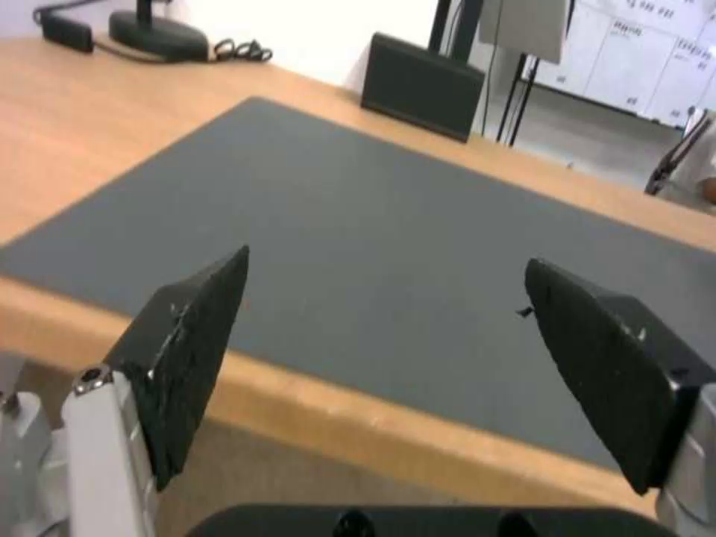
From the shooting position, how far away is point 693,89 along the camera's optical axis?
2.51 meters

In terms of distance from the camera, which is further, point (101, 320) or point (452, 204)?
point (452, 204)

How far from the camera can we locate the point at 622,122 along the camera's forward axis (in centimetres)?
271.4

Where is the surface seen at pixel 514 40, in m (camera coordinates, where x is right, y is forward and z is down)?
(0.765, 1.751, -0.832)

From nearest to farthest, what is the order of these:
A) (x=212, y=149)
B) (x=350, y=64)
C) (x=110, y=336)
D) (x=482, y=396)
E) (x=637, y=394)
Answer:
(x=637, y=394) < (x=110, y=336) < (x=482, y=396) < (x=212, y=149) < (x=350, y=64)

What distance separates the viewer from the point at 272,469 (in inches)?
39.88

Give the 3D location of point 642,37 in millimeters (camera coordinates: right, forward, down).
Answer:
(1914, 2410, -1162)

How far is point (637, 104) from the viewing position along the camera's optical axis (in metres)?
2.53

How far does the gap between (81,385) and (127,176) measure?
25.4 cm

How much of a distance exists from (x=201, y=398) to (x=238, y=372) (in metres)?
0.09

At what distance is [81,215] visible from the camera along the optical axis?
23.2 centimetres

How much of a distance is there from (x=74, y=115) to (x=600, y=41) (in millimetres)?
3012

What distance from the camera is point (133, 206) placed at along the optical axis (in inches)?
10.03

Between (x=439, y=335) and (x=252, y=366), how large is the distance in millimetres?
121

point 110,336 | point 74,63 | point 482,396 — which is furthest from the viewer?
point 74,63

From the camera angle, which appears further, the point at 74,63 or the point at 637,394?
the point at 74,63

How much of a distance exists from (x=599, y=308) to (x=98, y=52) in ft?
2.08

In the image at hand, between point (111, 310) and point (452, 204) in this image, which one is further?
point (452, 204)

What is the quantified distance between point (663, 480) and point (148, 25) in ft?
2.42

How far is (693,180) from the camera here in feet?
5.82

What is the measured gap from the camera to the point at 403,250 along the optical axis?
0.31m

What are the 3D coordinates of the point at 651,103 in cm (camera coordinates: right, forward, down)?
(207.4, 253.0, -87.5)

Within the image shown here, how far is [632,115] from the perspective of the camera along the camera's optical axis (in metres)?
2.56
